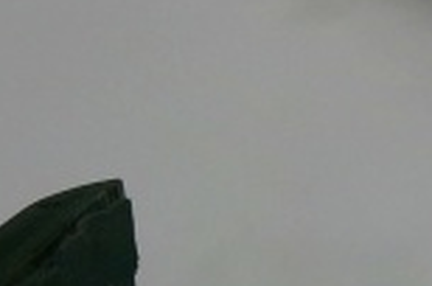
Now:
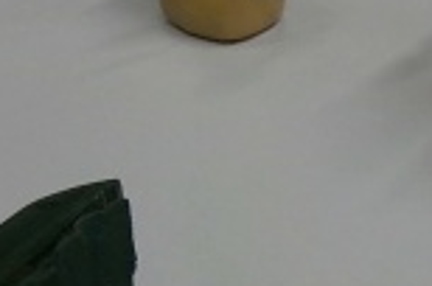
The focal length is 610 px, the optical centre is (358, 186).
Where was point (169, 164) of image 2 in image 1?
[256, 90]
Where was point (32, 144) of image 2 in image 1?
[118, 56]
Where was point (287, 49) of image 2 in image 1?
out of view
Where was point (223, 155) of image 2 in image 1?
[311, 88]
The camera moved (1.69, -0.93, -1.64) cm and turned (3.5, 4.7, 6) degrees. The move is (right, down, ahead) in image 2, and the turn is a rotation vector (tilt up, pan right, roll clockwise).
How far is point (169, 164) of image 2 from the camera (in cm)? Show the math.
In image 1: (256, 90)
Lens distortion: small
With the camera's turn undone = (256, 90) rotated by (-3.5, -4.7, -6) degrees = (197, 140)
Disparity in x = 197 - 169 = 28 px
Pixels from centre = 197 - 358 = -161 px
Depth = (focal length * move right - pixels from centre * move ahead) / disparity = (610 * 1.69 - (-161) * (-1.64)) / 28 = (1030.9 - 264.04) / 28 = 766.86 / 28 = 27.4 cm
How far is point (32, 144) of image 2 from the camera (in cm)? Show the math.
In image 1: (118, 56)
Lens distortion: small
With the camera's turn undone = (118, 56) rotated by (-3.5, -4.7, -6) degrees = (50, 119)
Disparity in y = 119 - 144 = -25 px
Pixels from centre = 119 - 186 = -67 px
Depth = (focal length * move down - pixels from centre * move ahead) / disparity = (610 * (-0.93) - (-67) * (-1.64)) / (-25) = (-567.3 - 109.88) / (-25) = -677.18 / (-25) = 27.1 cm
